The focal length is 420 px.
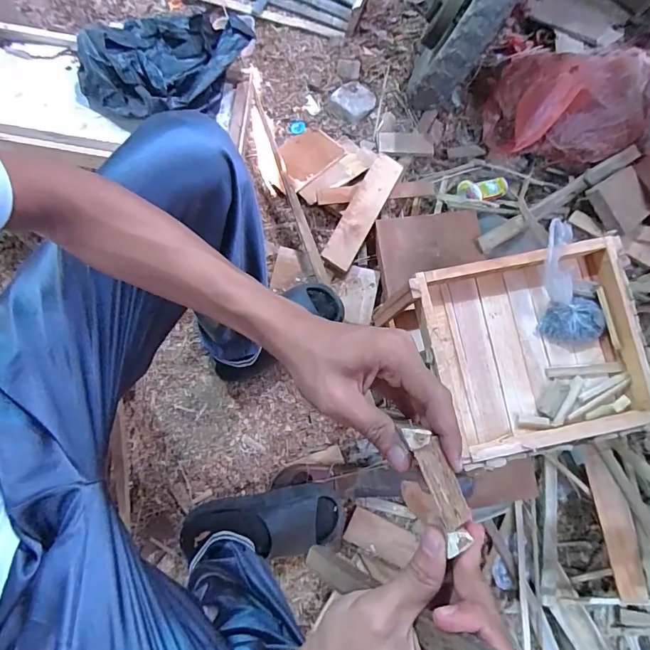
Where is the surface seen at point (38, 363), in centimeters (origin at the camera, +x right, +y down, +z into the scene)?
(-27.3, 3.7, 40.1)

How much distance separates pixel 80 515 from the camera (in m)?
0.376

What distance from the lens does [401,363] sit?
252 millimetres

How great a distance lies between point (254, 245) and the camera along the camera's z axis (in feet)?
1.614

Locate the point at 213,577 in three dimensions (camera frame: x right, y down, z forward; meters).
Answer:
(-0.138, 0.312, 0.522)

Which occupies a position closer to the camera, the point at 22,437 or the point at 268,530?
the point at 22,437

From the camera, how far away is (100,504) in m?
0.404

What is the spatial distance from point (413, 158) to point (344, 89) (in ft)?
0.703

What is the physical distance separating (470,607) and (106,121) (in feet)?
2.324

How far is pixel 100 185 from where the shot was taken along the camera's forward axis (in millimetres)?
324

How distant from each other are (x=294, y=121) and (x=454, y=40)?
1.187ft

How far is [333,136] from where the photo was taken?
923 mm

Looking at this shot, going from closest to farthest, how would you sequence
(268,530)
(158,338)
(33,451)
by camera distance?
(33,451) < (158,338) < (268,530)

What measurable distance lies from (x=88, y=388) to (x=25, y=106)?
1.508ft

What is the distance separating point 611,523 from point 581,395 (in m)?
0.363

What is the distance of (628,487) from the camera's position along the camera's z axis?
29.52 inches

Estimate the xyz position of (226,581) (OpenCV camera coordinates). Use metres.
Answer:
(-0.119, 0.310, 0.509)

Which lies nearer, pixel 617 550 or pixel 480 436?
pixel 480 436

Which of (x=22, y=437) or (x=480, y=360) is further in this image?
(x=480, y=360)

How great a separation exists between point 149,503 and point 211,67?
0.683 meters

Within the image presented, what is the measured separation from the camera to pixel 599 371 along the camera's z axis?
53.4cm

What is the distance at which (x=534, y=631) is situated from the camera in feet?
2.365

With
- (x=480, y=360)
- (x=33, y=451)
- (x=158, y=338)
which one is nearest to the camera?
(x=33, y=451)
